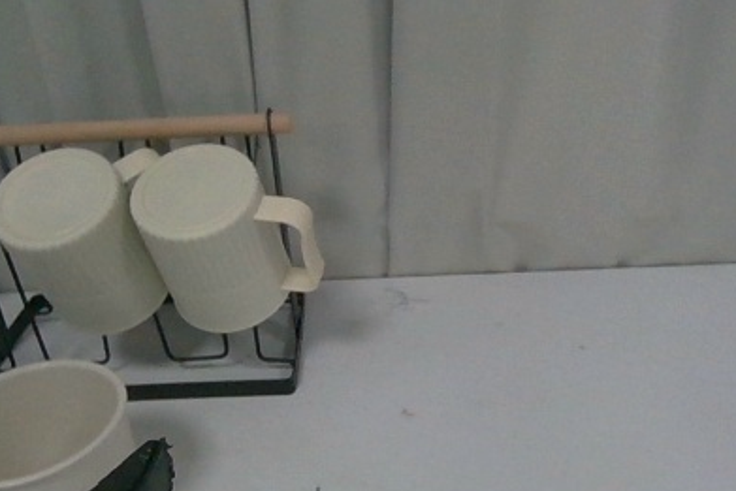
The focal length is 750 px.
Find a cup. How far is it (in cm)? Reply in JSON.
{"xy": [208, 221], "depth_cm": 42.0}
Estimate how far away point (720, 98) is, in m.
0.550
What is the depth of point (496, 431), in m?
0.485
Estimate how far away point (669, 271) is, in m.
0.653
